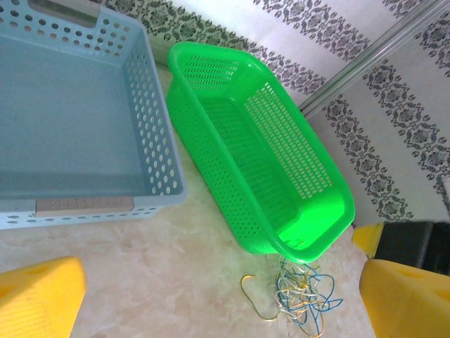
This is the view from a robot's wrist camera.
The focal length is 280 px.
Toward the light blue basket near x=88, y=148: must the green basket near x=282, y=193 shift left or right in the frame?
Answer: left
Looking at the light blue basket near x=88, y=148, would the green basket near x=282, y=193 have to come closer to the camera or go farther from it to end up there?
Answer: closer
